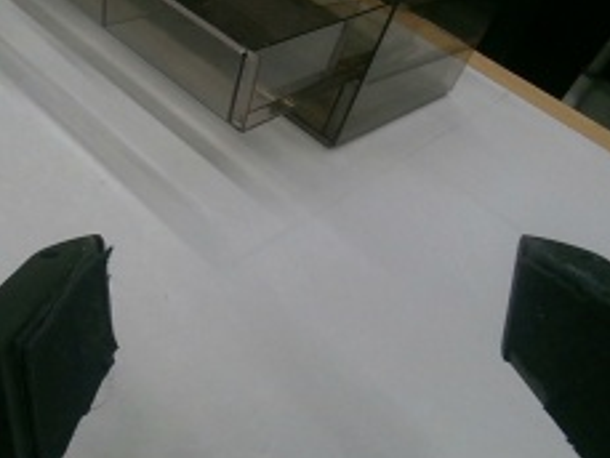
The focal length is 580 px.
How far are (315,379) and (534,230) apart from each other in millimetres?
159

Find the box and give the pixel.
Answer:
(299,27)

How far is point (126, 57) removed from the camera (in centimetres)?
27.8

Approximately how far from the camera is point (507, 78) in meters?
0.47

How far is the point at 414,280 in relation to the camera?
22.9 centimetres

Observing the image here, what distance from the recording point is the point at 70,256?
0.09 metres

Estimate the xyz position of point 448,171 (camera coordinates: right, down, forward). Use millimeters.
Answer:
(72, -29, 302)

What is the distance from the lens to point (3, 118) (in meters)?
0.22

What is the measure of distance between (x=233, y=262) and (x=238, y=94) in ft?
0.19

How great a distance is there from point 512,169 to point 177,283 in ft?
0.70

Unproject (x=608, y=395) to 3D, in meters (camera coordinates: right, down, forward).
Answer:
(0.041, 0.023, 0.080)

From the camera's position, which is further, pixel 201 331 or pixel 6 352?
pixel 201 331

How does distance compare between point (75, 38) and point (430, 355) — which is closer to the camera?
point (430, 355)

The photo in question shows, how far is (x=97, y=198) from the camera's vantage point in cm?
20.2

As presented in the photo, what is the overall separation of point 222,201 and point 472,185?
0.14m

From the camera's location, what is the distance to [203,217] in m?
0.21

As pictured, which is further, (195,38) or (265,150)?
(265,150)

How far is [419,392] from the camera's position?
18.8 centimetres
